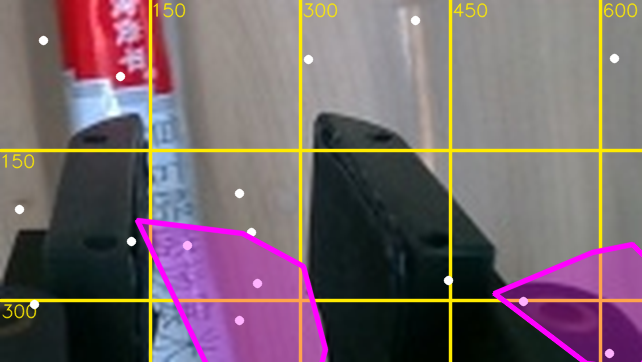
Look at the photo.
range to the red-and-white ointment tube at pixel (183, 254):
0.148 m.
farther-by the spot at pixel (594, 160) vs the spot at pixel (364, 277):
0.098 m.
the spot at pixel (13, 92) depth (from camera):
0.151 m.
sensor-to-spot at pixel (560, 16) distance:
0.177 m.
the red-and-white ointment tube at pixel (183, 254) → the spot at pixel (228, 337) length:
0.020 m.
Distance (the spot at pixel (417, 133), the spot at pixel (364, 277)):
0.091 m.
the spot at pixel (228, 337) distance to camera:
0.158 m.
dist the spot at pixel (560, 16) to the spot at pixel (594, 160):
0.031 m.
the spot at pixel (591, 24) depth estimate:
0.179 m.
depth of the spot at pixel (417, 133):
0.173 m.
